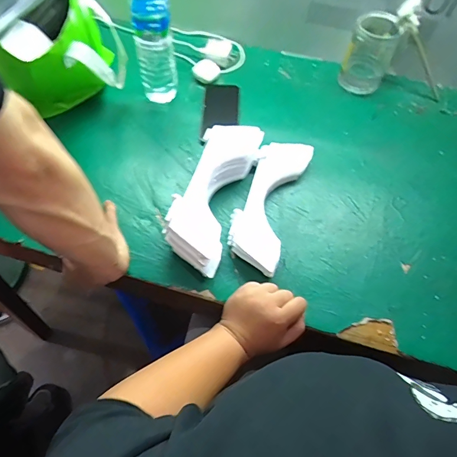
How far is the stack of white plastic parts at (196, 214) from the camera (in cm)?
56.0
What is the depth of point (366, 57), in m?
0.64
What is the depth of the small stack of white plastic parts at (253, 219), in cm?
57.9
